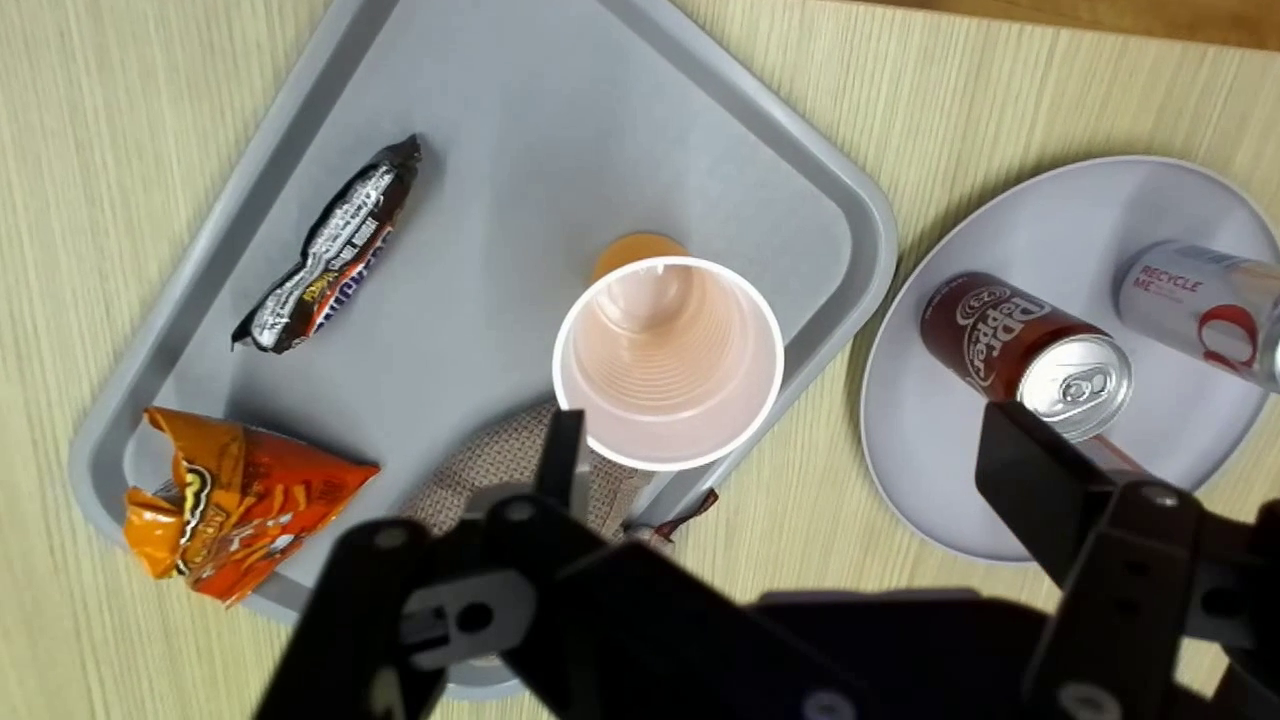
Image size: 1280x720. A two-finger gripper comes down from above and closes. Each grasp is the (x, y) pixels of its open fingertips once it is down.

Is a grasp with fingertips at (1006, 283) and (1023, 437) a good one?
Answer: Yes

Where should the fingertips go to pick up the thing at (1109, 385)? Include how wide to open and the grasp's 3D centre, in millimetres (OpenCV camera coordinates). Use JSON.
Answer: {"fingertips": [[1031, 428], [1038, 292]], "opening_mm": 74, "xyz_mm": [190, 6, 358]}

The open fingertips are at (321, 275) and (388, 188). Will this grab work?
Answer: No

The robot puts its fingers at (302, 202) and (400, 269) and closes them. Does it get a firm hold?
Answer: Yes

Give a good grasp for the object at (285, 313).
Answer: [[298, 215], [388, 280]]

